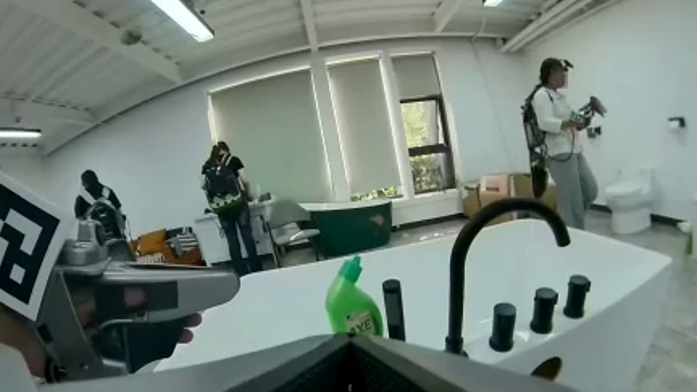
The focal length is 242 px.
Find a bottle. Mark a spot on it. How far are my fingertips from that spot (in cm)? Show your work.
Where the fingertips would meet: at (336, 331), depth ≈ 10.7 cm
Bottle: at (349, 300), depth ≈ 33.0 cm
Forward = object depth - fingertip depth = 33.0 - 10.7 = 22.3 cm
Right of the fingertips ≈ 0.4 cm
Down from the fingertips ≈ 6.5 cm
Total distance = sqrt(forward^2 + right^2 + down^2) = sqrt(22.3^2 + 0.4^2 + 6.5^2) = 23.2 cm
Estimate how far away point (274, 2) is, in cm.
195.9
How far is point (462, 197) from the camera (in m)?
3.265
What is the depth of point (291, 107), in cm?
309.5
